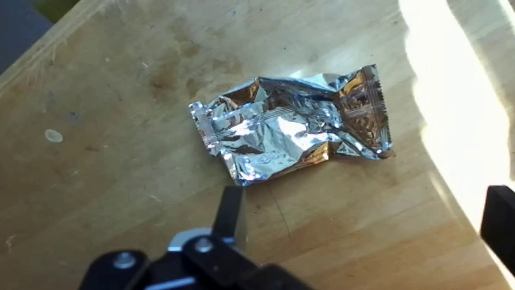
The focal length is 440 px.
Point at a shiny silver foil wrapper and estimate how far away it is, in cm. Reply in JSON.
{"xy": [283, 124], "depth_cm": 37.9}
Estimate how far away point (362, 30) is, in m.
0.34
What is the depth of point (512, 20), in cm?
31.5
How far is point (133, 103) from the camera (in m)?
0.39
